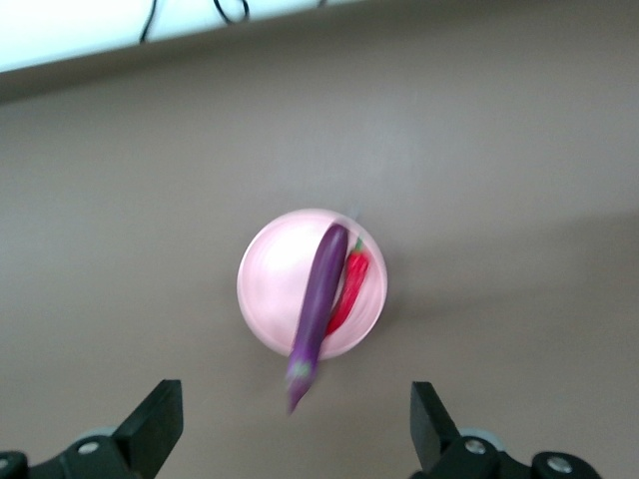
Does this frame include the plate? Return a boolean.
True

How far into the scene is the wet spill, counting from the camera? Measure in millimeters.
I don't see a wet spill.

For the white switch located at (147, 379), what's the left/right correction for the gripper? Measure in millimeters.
This image doesn't seem to have a white switch in it.

